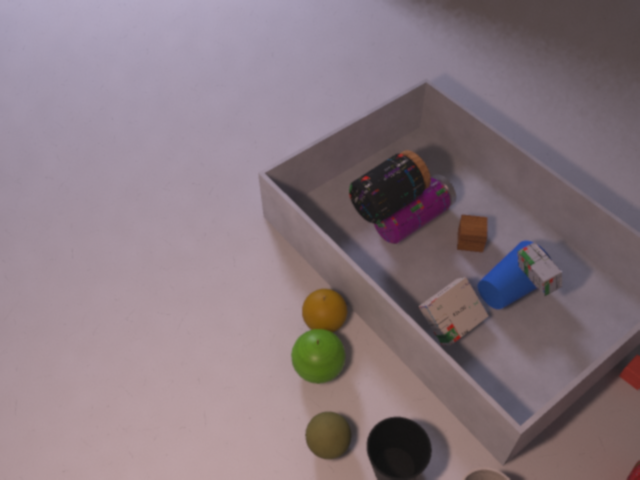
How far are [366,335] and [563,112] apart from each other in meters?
0.69

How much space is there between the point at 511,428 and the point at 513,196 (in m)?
0.52

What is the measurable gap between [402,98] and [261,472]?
0.73m

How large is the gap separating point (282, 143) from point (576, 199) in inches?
22.84

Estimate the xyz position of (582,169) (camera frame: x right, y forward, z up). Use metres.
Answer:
(0.516, 1.337, 0.138)

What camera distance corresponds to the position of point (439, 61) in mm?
1549

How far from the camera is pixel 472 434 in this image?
1.01 metres

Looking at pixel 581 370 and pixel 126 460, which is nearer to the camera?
pixel 126 460

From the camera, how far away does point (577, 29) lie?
5.294 feet

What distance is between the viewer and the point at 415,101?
1341mm

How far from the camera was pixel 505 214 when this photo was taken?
1266 mm

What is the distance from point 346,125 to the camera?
1250 mm

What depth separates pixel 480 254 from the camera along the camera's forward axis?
1.21 meters

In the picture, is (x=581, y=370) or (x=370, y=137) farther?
(x=370, y=137)

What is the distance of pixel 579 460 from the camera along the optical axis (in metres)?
0.99

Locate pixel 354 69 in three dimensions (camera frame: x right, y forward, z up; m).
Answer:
(0.078, 1.536, 0.385)
